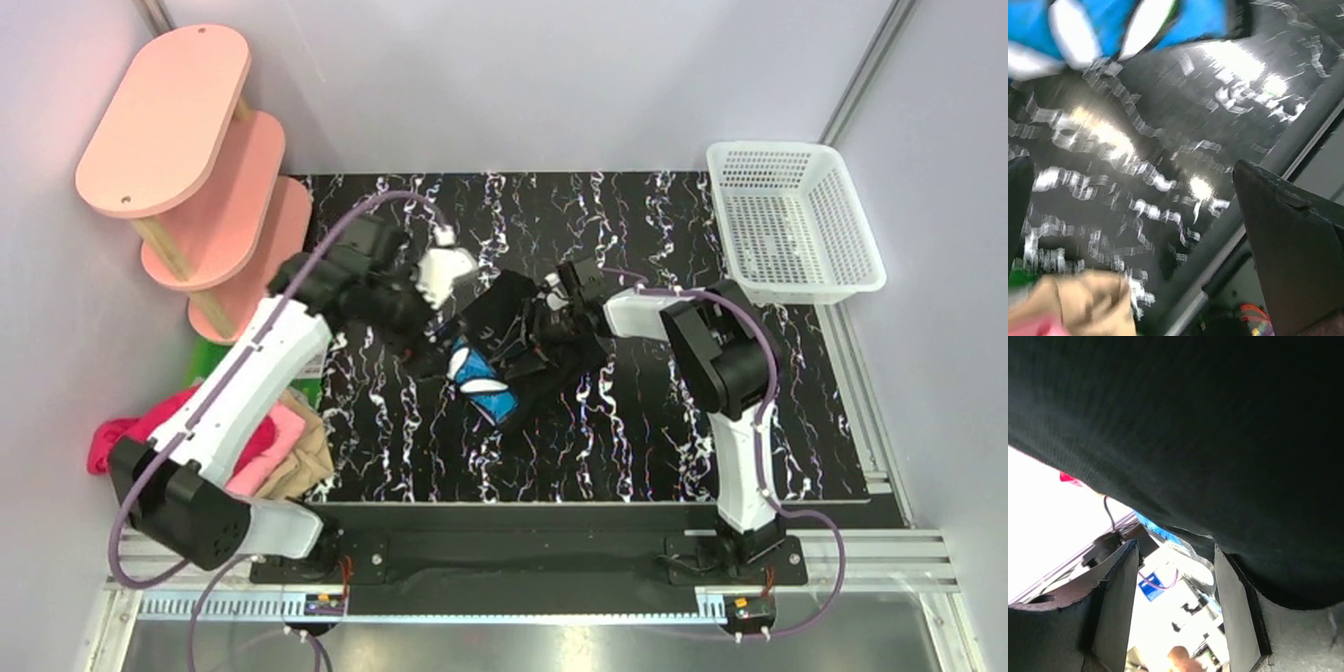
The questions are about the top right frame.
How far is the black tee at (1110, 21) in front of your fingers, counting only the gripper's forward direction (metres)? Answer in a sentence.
Moving straight along its axis, the tool tip reaches the level of the black tee at (1110, 21) after 0.164 metres.
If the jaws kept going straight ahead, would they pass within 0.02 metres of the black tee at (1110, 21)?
No.
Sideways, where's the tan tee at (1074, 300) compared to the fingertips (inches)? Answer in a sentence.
Lining my fingers up with the tan tee at (1074, 300) takes a sideways move of 2.5 inches left.
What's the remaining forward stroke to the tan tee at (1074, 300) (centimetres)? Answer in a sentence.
Ignoring sideways offset, the tan tee at (1074, 300) is ahead of the fingertips along the tool axis by 1.0 centimetres.
